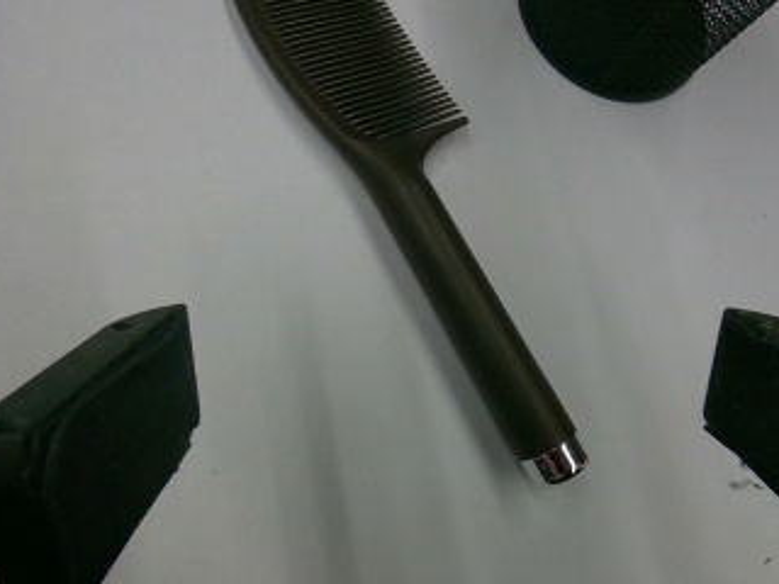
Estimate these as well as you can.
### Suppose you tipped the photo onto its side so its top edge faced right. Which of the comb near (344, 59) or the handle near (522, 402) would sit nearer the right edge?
The comb

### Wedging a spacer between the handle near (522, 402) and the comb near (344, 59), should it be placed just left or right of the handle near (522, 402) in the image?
Left

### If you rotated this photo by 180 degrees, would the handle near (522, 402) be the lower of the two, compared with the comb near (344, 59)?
No

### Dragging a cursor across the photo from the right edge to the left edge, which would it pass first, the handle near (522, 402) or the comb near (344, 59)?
The handle

